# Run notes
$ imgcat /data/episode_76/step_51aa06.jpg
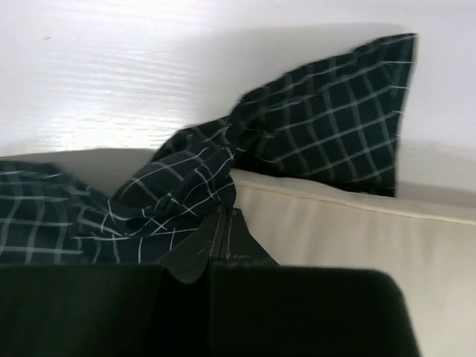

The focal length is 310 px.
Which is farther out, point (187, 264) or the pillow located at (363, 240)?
pillow located at (363, 240)

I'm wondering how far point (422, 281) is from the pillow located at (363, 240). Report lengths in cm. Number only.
4.6

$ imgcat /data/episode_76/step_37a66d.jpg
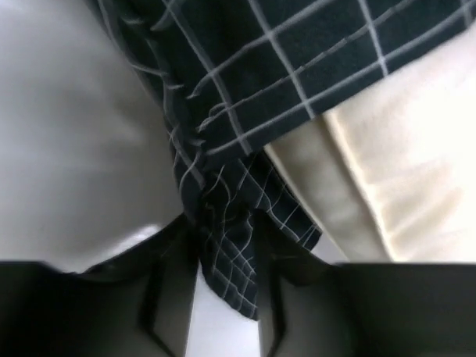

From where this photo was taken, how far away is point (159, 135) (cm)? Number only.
13.4

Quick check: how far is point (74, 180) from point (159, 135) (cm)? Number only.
3.9

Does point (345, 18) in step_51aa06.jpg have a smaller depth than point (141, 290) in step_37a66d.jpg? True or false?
false

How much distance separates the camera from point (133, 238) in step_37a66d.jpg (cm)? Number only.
14.1

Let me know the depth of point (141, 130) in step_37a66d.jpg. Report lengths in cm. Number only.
12.9

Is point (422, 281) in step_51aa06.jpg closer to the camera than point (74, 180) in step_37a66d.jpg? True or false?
false

